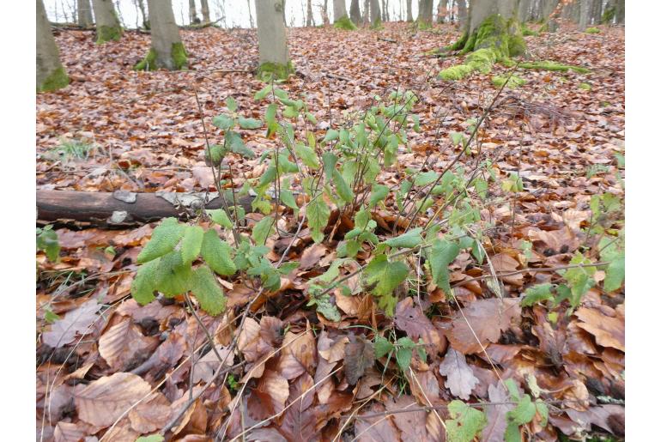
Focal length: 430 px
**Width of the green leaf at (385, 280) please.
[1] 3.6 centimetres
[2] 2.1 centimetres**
[1]

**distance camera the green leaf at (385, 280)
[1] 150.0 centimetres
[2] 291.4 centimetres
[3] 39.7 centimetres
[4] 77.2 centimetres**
[3]

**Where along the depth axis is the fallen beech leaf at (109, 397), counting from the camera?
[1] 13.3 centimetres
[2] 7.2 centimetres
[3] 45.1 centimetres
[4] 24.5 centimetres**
[3]

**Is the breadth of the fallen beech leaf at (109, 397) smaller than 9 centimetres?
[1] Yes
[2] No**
[1]

